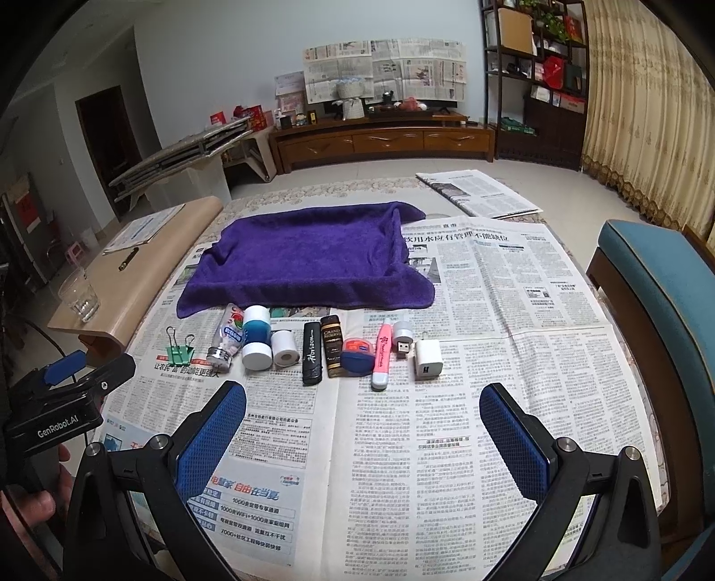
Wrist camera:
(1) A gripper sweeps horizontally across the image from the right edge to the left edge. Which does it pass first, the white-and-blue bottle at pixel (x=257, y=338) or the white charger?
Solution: the white charger
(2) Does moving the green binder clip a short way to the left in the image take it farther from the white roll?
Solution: yes
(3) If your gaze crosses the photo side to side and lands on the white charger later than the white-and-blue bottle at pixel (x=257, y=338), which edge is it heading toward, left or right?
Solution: right
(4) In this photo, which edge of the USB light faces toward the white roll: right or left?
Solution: left
